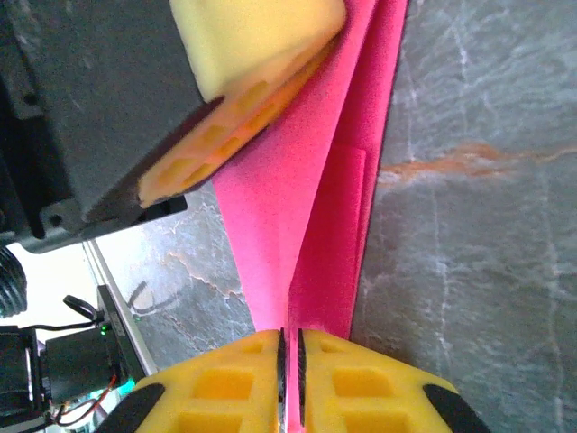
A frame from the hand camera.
1. Depth ordering question: point (274, 269) in front of the paper at (334, 207) relative to the camera?
(1) Yes (2) No
2
2. Which object, point (223, 249) or point (117, 133), has more distance to the camera?
(1) point (223, 249) (2) point (117, 133)
1
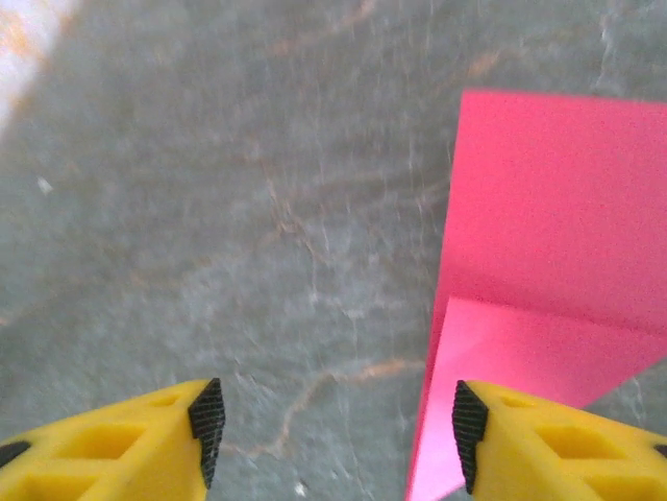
3. Depth ordering question: the grey stone-look table at (262, 157) in front of point (181, 120) relative to the camera?
(1) Yes (2) No
1
4. Which object, point (48, 382) or point (256, 421), has more distance to the camera?
(1) point (256, 421) (2) point (48, 382)
2
